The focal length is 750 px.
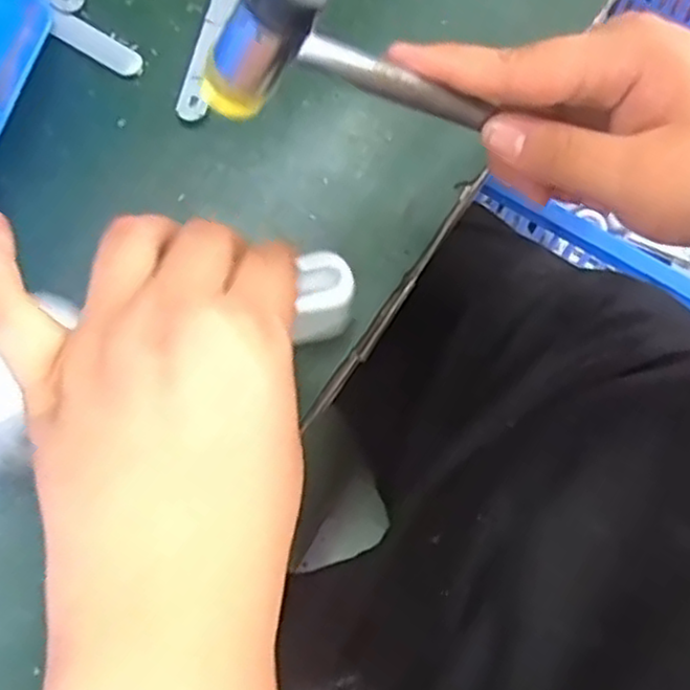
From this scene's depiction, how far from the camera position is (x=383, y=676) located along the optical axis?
0.324 m

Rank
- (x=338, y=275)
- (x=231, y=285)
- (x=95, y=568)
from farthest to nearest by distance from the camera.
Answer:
(x=338, y=275) → (x=231, y=285) → (x=95, y=568)

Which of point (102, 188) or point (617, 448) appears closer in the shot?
point (617, 448)

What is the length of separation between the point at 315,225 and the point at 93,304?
14.0 cm

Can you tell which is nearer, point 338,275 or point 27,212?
point 338,275

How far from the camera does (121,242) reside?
10.36 inches

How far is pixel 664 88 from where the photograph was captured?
25.7 centimetres

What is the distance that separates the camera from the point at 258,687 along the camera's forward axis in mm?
227

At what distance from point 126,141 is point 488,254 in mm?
258

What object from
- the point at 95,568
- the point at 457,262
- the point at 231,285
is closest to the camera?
the point at 95,568

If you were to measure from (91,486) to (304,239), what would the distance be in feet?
0.592

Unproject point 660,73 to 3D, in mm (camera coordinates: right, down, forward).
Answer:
(112, -96, 257)

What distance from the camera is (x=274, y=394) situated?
9.46 inches

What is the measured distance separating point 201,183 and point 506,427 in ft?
0.742

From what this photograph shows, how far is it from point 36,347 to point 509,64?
0.622 ft

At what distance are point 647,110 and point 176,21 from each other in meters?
0.257

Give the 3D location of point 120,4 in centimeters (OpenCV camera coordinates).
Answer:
(-11.9, -18.1, 40.2)

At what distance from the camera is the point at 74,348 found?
0.809 ft

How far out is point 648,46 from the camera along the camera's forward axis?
257 mm

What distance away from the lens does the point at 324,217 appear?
1.214ft

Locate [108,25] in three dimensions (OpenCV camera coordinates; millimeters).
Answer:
(-124, -168, 398)

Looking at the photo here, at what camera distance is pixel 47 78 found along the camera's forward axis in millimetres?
392

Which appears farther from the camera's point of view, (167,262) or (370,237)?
(370,237)
